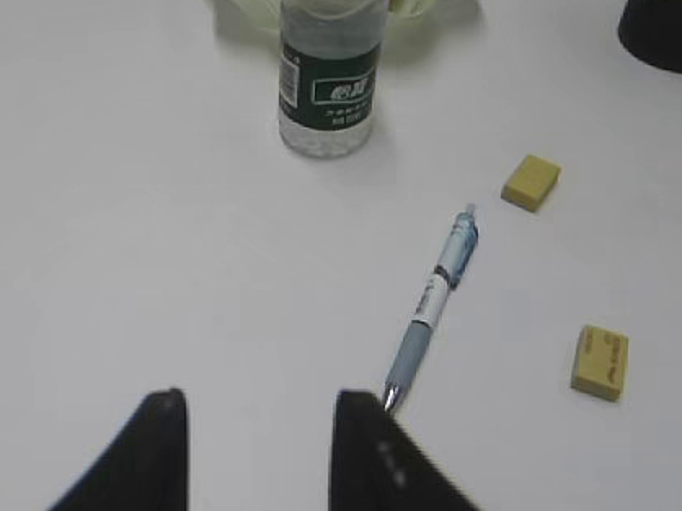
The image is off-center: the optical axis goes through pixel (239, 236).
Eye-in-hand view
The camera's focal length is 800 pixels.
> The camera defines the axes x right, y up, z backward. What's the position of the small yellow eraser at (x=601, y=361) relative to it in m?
(0.173, -0.061, -0.387)
